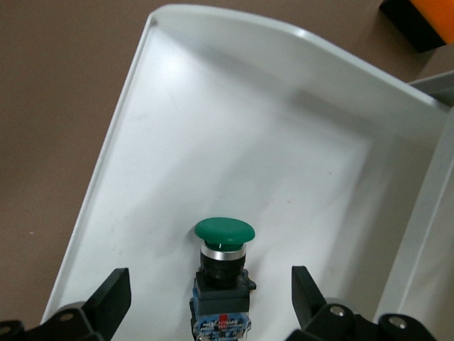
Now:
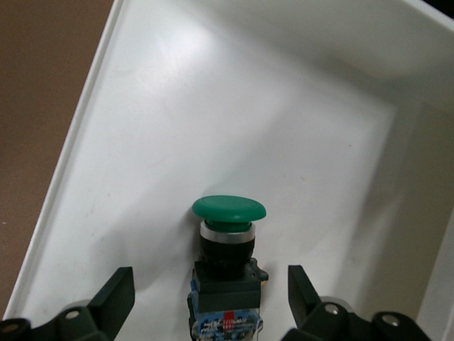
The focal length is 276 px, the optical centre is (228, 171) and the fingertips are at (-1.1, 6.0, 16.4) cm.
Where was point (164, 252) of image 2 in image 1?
[170, 264]
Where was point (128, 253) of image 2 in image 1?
[140, 264]
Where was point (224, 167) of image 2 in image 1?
[221, 193]
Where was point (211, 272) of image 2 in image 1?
[209, 283]
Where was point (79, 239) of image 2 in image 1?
[101, 253]
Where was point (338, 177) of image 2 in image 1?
[320, 199]
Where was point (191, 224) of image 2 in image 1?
[193, 240]
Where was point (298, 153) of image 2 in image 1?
[284, 180]
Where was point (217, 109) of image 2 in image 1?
[215, 144]
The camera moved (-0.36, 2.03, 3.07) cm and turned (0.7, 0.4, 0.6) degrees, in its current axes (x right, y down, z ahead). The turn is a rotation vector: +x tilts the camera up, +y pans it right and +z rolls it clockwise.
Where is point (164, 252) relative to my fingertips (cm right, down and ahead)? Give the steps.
In image 1: (170, 264)
Lens distortion: small
With the camera's turn undone = (170, 264) rotated by (-0.7, -0.4, -0.6) degrees = (169, 269)
Parallax in y = 269 − 252 = 17 px
Pixels from centre = 269 − 171 = 98 px
Depth = (focal length × move down − pixels from centre × move ahead) ÷ parallax = (276 × 2.03 − 98 × 3.07) ÷ 17 = (560.28 − 300.86) ÷ 17 = 259.42 ÷ 17 = 15.3 cm
Right of the camera = (x − centre x) × depth ÷ focal length = (164 − 228) × 15.3 ÷ 276 = -3.5 cm
Down from the camera = (y − centre y) × depth ÷ focal length = (252 − 171) × 15.3 ÷ 276 = 4.5 cm
Offset = (right, down, depth) − fingertips = (-3.5, 4.5, 15.3) − (-1.1, 6.0, 16.4) = (-2.4, -1.5, -1.1) cm
If I closed now, would that point be between the fingertips? maybe
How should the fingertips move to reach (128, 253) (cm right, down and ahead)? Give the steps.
In image 1: (140, 264)
Lens distortion: small
With the camera's turn undone = (140, 264) rotated by (-0.7, -0.4, -0.6) degrees = (138, 269)
Parallax in y = 269 − 253 = 16 px
Pixels from centre = 269 − 171 = 98 px
Depth = (focal length × move down − pixels from centre × move ahead) ÷ parallax = (276 × 2.03 − 98 × 3.07) ÷ 16 = (560.28 − 300.86) ÷ 16 = 259.42 ÷ 16 = 16.2 cm
Right of the camera = (x − centre x) × depth ÷ focal length = (128 − 228) × 16.2 ÷ 276 = -5.9 cm
Down from the camera = (y − centre y) × depth ÷ focal length = (253 − 171) × 16.2 ÷ 276 = 4.8 cm
Offset = (right, down, depth) − fingertips = (-5.9, 4.8, 16.2) − (-1.1, 6.0, 16.4) = (-4.8, -1.2, -0.2) cm
If I closed now, would that point be between the fingertips? maybe
